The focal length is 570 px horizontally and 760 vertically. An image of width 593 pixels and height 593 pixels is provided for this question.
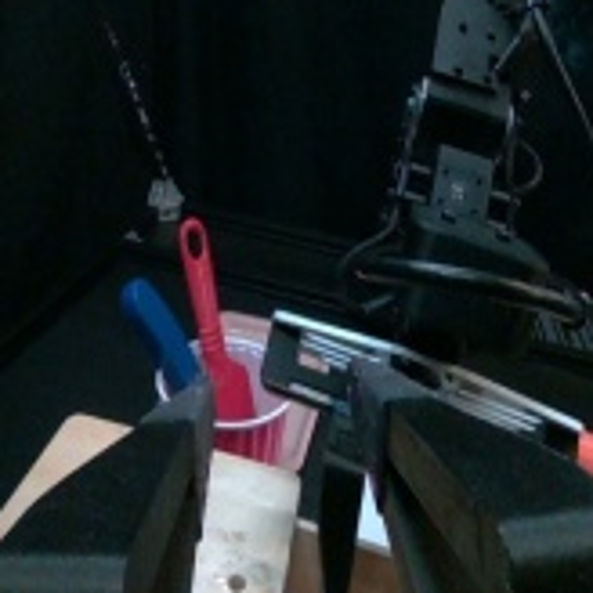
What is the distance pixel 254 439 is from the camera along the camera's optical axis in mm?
346

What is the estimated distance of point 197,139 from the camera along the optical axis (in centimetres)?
85.2

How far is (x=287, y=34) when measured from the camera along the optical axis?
2.628ft

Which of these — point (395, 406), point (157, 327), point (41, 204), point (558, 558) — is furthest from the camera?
point (41, 204)

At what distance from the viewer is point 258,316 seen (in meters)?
0.649

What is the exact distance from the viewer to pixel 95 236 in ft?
2.249

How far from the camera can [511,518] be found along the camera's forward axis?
7.7 centimetres

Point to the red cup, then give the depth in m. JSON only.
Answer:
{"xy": [254, 442], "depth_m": 0.346}

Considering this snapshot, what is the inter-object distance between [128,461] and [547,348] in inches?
25.41

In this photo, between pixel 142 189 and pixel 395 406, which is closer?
pixel 395 406

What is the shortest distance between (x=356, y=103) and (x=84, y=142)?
38.0 cm

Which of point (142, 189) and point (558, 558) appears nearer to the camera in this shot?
point (558, 558)

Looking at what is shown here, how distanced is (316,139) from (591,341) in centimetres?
41.2

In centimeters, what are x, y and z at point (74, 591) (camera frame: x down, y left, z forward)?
(2.8, 2.8, 6.9)

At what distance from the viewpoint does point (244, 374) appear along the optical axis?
39.8 centimetres

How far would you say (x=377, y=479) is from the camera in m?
0.127

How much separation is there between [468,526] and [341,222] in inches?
31.08

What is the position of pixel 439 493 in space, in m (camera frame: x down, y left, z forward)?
(0.024, -0.023, 0.093)
